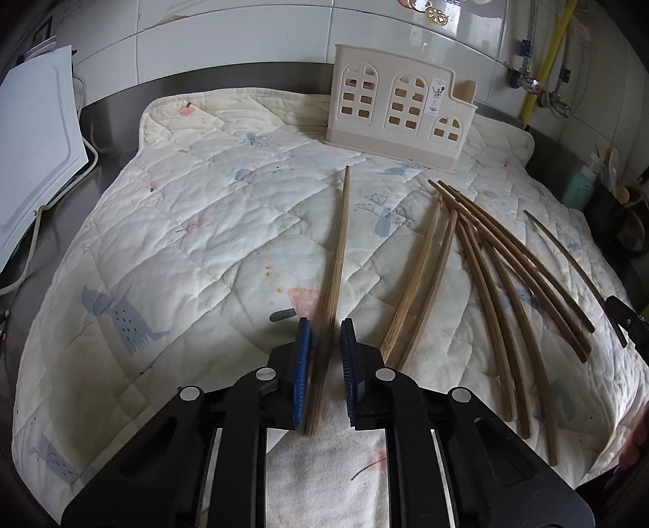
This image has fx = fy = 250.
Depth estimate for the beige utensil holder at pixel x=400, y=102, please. around 25.2 cm
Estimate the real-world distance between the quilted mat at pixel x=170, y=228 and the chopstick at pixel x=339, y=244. around 13.4 cm
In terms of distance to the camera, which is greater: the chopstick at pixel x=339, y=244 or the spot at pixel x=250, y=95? the spot at pixel x=250, y=95
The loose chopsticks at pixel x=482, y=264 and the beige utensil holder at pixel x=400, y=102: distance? around 21.6 cm
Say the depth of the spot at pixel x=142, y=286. around 13.0 cm
